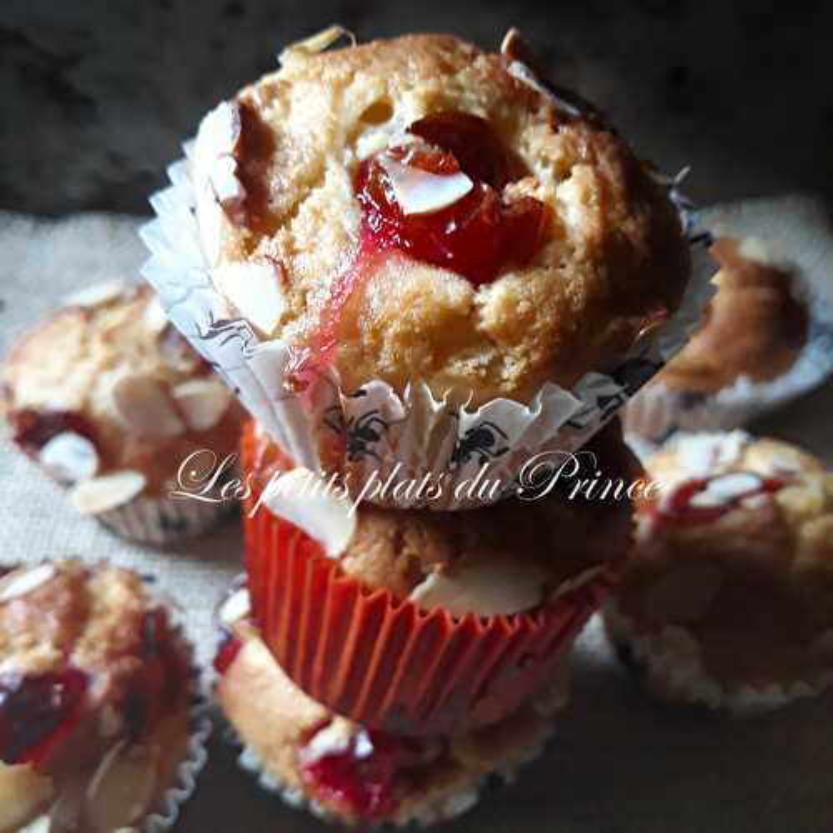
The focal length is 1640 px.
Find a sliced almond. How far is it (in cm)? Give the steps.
Position in the image: (482, 588)
Endpoints: (410, 595), (545, 582)
Apparent size = √((545 − 410)² + (595 − 582)²) = 136 px
Real size ≈ 2.0 cm
Distance = focal length × real size / apparent size = 1640 × 2.0 / 136 = 24.1 cm
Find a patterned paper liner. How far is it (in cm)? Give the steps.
Position in the image: (377, 410)
Endpoints: (172, 320), (612, 415)
Apparent size = √((612 − 172)² + (415 − 320)²) = 450 px
Real size ≈ 6.3 cm
Distance = focal length × real size / apparent size = 1640 × 6.3 / 450 = 23.0 cm
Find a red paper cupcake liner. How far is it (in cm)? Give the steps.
Position in the image: (395, 637)
Endpoints: (252, 593), (542, 680)
Apparent size = √((542 − 252)² + (680 − 593)²) = 303 px
Real size ≈ 4.7 cm
Distance = focal length × real size / apparent size = 1640 × 4.7 / 303 = 25.4 cm
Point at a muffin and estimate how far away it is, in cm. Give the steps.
Position in the image: (420, 255)
Endpoints: (155, 205), (695, 305)
Apparent size = √((695 − 155)² + (305 − 205)²) = 549 px
Real size ≈ 7.5 cm
Distance = focal length × real size / apparent size = 1640 × 7.5 / 549 = 22.4 cm
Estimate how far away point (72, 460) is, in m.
0.315
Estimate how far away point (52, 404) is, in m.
0.315
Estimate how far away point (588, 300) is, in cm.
22.0
